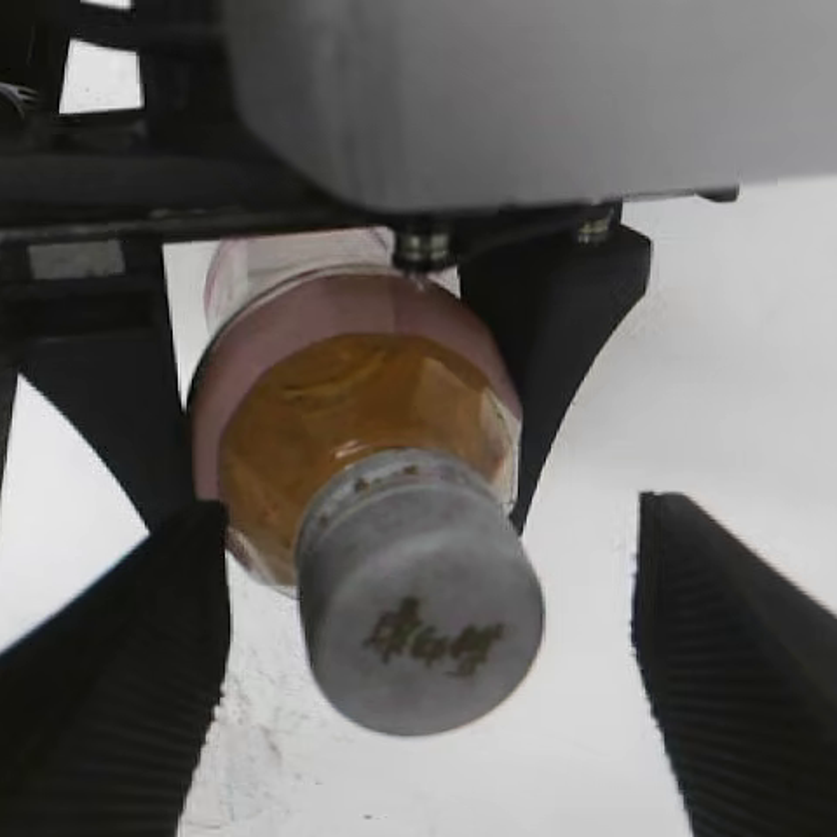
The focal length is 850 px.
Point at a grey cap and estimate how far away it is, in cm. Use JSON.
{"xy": [421, 600], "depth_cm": 9.4}
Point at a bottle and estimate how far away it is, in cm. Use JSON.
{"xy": [356, 408], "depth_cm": 12.6}
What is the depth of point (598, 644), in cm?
36.7
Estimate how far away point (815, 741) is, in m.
0.069
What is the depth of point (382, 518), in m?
0.097
